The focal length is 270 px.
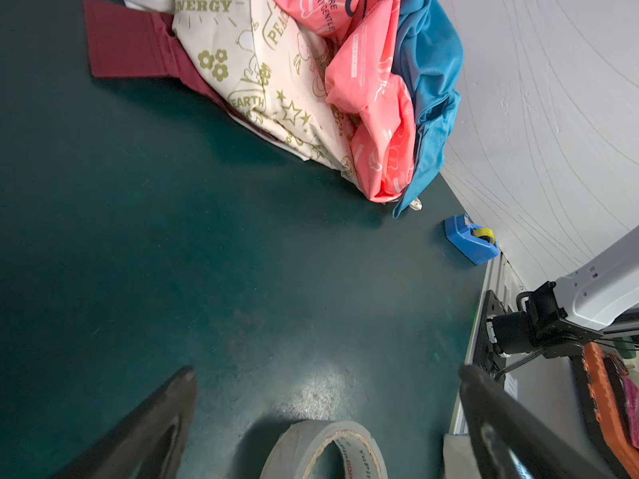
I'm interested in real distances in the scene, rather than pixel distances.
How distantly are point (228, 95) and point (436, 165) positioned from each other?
0.290 metres

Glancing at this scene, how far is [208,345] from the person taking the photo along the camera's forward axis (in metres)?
0.217

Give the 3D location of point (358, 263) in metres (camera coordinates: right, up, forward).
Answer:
(0.053, -0.030, 0.359)

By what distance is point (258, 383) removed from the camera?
228 millimetres

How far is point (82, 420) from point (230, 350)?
90 mm

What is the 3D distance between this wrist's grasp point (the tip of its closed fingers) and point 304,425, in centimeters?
15.5

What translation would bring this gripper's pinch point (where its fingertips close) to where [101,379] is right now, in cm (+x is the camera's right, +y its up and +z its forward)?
(-13.8, -3.3, 7.9)

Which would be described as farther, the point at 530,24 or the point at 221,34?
the point at 530,24

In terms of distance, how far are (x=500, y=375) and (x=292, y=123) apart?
19.95 inches

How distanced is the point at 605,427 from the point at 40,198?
3.236 ft

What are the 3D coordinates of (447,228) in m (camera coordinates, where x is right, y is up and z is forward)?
(0.272, 0.022, 0.557)

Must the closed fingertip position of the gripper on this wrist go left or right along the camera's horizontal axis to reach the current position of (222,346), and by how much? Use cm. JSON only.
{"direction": "left", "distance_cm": 8.1}

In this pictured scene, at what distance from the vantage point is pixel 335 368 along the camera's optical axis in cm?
27.8

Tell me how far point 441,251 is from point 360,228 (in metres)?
0.224

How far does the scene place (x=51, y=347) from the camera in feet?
0.546

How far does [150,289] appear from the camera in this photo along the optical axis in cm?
20.7

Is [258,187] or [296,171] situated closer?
[258,187]

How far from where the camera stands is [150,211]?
227mm

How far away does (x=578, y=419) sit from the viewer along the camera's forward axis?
23.73 inches

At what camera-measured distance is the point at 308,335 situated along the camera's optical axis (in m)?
0.274

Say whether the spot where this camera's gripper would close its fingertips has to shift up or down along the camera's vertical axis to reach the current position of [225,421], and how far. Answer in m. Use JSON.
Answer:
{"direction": "down", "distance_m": 0.077}

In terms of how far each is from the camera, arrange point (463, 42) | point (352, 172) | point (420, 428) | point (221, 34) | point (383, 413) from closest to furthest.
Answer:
point (221, 34)
point (383, 413)
point (420, 428)
point (352, 172)
point (463, 42)

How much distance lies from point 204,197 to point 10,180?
12.1cm

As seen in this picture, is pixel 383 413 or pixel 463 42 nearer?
pixel 383 413

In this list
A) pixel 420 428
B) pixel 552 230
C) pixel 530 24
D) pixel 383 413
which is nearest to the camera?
pixel 383 413

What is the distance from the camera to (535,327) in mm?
412

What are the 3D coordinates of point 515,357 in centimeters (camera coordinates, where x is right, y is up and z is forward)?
(38.6, -21.7, 51.6)
